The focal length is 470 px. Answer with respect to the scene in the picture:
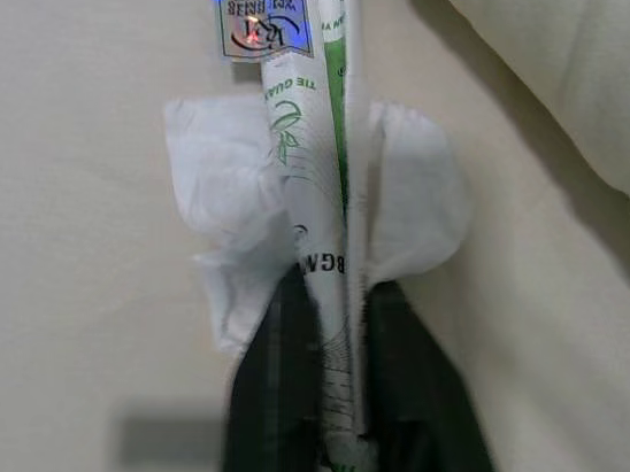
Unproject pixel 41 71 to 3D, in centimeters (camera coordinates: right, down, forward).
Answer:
(-7.2, -4.3, 11.8)

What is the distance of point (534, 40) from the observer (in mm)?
93

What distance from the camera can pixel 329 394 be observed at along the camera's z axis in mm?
83

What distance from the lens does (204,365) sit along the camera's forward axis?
97 millimetres

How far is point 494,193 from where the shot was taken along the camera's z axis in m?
0.110

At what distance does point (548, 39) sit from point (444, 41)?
0.034 metres

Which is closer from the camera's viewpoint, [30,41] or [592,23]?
[592,23]

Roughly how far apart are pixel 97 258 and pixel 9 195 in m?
0.029

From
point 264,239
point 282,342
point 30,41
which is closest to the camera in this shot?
point 282,342

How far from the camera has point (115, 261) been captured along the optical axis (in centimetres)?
10.5

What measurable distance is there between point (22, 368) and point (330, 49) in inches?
3.91

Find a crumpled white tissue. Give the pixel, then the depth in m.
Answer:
[215, 199], 0.103 m

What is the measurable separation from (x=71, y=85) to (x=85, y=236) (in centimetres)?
4.1

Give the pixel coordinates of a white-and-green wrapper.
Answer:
[316,163]

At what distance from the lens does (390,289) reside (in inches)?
3.59

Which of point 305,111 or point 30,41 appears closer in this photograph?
point 305,111

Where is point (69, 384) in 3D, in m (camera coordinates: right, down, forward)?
(-0.053, 0.032, 0.099)

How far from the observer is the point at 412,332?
80 mm

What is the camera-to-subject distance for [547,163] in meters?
0.112
